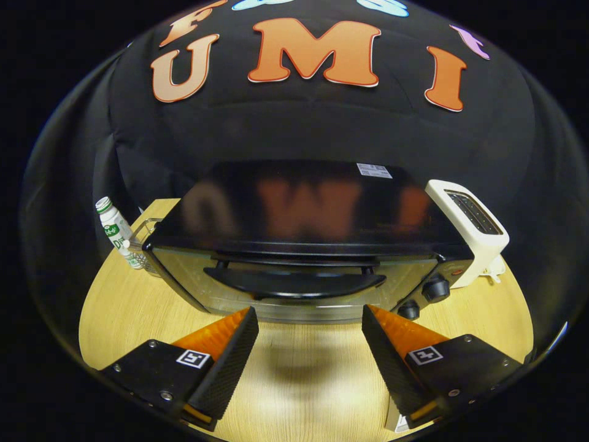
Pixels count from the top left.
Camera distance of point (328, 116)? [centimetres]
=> Relative to the camera, point (328, 116) sits at a depth of 46 cm.
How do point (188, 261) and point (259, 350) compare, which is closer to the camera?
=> Point (188, 261) and point (259, 350) differ in depth, and the closer of them is point (188, 261).
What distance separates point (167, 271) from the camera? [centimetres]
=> Point (167, 271) lies at roughly 16 cm from the camera.
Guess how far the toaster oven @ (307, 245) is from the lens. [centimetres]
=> Judging by eye, the toaster oven @ (307, 245) is 14 cm from the camera.
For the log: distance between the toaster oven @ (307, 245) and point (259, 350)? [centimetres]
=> Between the toaster oven @ (307, 245) and point (259, 350), the distance is 21 cm.
